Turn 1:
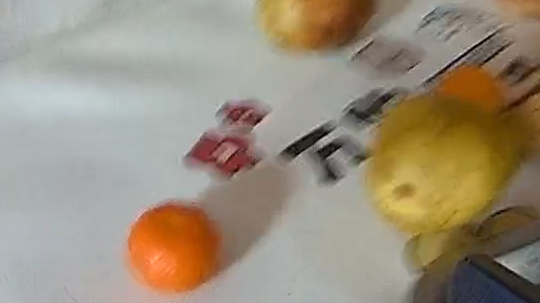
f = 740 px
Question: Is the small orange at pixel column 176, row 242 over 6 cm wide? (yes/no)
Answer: no

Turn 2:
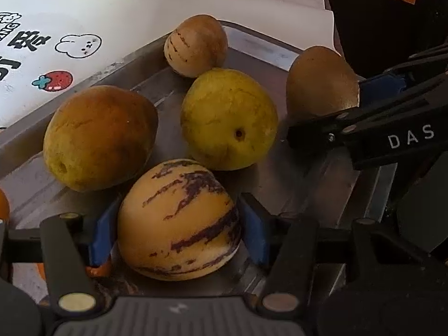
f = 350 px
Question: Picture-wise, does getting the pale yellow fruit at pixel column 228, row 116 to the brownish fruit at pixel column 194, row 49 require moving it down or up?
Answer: up

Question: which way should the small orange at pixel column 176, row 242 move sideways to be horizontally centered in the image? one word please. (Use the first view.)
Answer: right

